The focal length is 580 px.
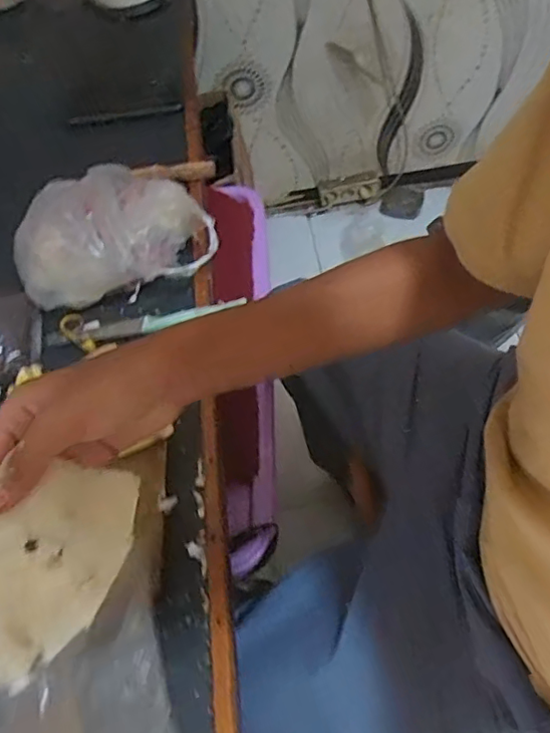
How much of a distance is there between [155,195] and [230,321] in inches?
13.59

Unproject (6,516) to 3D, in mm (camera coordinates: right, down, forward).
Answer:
(-142, 79, 322)

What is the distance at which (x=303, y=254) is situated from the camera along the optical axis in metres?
1.44

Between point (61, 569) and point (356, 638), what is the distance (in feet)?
0.93

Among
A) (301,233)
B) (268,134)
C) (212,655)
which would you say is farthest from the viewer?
(301,233)

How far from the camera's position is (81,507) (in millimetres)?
347

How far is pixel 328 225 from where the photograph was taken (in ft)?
4.76

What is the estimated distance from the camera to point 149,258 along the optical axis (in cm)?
62.3

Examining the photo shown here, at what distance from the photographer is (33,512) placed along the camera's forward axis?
13.04 inches

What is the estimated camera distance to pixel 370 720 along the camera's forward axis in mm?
472

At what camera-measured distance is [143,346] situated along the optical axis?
0.34 m

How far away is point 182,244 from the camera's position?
0.63m

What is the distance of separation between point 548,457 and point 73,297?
1.519 feet

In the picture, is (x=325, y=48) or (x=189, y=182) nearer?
(x=189, y=182)

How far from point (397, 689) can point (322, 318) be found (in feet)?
1.04

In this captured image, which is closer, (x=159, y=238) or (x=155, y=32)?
(x=159, y=238)

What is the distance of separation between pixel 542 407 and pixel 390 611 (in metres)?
0.25

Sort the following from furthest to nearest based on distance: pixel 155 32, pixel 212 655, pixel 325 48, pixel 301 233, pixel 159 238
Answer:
pixel 301 233, pixel 325 48, pixel 155 32, pixel 159 238, pixel 212 655

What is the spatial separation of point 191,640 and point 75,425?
0.23 metres

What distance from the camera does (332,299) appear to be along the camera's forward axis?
1.292 ft

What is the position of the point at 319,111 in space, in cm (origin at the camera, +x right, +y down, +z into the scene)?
(9.8, -55.0, 123.8)

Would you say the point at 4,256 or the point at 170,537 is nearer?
the point at 170,537

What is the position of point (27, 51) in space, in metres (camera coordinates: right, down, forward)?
(-0.387, -0.496, 0.927)
